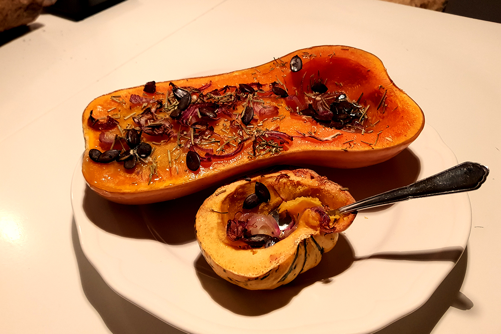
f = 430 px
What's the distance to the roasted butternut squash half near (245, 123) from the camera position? Depth: 29 centimeters.
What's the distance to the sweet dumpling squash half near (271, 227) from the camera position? Depth: 25 centimeters.
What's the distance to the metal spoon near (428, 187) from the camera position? Depth: 24 centimeters.
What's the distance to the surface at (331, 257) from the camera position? Depth: 26 centimeters.
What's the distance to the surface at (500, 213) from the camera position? Depth: 29 centimeters.
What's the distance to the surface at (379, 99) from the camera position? Depth: 32 centimeters.
